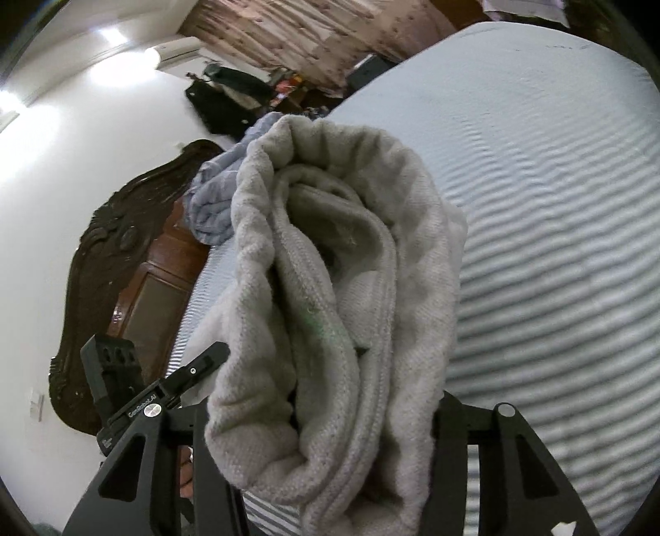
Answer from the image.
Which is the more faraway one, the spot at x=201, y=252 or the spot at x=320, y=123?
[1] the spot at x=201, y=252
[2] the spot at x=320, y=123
1
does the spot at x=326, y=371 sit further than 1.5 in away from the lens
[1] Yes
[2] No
1
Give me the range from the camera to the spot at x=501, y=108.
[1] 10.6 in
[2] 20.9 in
1
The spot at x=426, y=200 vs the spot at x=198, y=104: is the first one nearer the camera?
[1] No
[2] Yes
2
